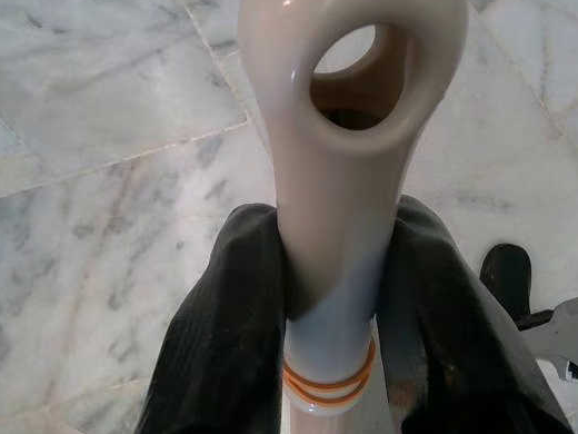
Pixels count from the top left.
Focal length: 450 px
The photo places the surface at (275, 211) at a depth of eight centimetres.
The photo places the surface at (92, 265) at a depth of sixty-nine centimetres.
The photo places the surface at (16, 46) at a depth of seventy centimetres.
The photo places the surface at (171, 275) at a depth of sixty-eight centimetres.
